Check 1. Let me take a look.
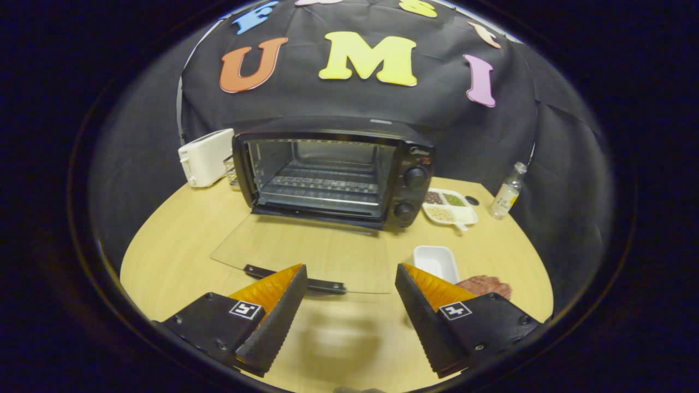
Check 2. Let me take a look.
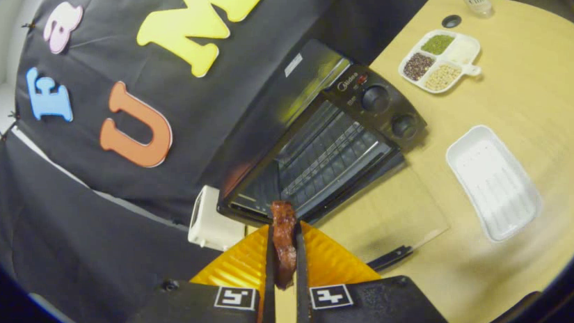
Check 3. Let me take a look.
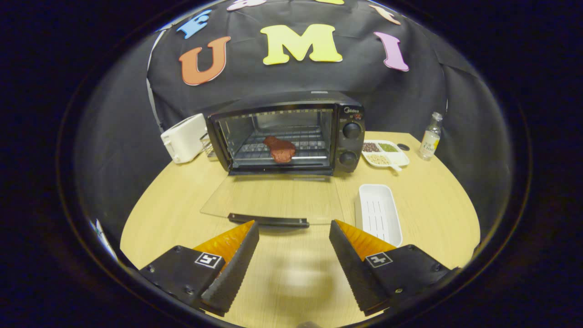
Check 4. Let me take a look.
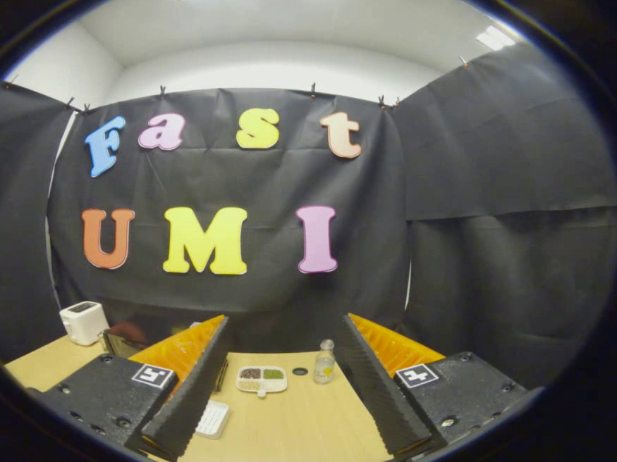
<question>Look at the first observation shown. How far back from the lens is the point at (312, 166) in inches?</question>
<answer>18.8 inches</answer>
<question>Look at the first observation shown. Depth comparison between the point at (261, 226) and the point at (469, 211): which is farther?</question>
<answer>the point at (469, 211)</answer>
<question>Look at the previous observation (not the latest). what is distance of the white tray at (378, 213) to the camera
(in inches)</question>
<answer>9.4 inches</answer>
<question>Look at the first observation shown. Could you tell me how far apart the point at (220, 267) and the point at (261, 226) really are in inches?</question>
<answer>5.7 inches</answer>
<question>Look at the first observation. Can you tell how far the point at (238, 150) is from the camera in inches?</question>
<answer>9.9 inches</answer>
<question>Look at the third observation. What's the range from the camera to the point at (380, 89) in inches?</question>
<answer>20.8 inches</answer>
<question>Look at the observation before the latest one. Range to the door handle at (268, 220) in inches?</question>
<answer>8.2 inches</answer>
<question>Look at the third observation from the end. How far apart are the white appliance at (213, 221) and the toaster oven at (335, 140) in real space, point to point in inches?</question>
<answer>17.1 inches</answer>
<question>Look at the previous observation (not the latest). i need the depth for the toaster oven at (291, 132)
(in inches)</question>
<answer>20.1 inches</answer>
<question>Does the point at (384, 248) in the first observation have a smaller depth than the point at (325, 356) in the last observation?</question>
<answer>yes</answer>
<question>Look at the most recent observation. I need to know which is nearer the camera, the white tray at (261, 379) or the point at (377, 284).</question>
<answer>the white tray at (261, 379)</answer>
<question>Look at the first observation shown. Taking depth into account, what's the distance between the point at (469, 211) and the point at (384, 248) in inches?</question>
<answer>11.2 inches</answer>
